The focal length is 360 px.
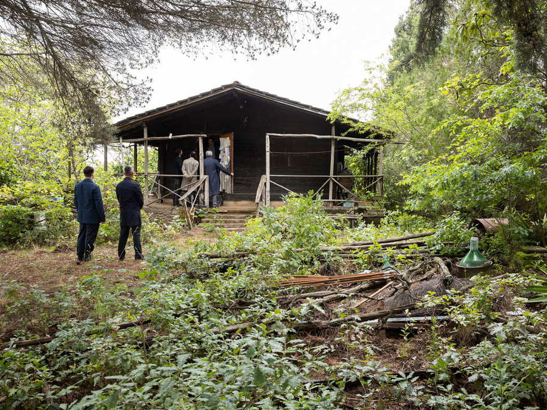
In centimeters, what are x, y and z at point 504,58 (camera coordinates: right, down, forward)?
(533, -337, 820)

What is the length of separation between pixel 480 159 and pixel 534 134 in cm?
80

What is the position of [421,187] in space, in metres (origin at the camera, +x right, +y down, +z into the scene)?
(2.55, -0.30, 6.13)

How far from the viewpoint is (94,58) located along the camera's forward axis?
500cm

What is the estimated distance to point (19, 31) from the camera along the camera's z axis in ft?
15.1

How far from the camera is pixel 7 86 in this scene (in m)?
5.96

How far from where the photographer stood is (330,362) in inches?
121

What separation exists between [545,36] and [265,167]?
9800mm

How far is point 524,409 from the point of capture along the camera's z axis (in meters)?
2.16

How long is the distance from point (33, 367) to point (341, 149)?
13171 millimetres

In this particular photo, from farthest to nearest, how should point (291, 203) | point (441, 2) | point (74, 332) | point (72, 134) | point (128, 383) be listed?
point (291, 203), point (72, 134), point (441, 2), point (74, 332), point (128, 383)

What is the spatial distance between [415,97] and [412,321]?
12.2 metres

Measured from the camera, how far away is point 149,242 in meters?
7.81

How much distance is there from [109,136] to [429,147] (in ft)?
32.7

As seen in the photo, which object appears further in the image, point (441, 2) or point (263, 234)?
point (263, 234)

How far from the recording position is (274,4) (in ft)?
14.4

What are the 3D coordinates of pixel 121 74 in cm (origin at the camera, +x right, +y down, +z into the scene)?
(-218, -188, 523)

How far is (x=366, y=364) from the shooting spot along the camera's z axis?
2875mm

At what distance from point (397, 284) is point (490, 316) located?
1216 millimetres

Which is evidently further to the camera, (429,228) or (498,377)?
(429,228)

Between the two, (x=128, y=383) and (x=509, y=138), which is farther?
(x=509, y=138)

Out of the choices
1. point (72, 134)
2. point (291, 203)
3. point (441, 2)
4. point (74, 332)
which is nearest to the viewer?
point (74, 332)

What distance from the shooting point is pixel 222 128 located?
516 inches
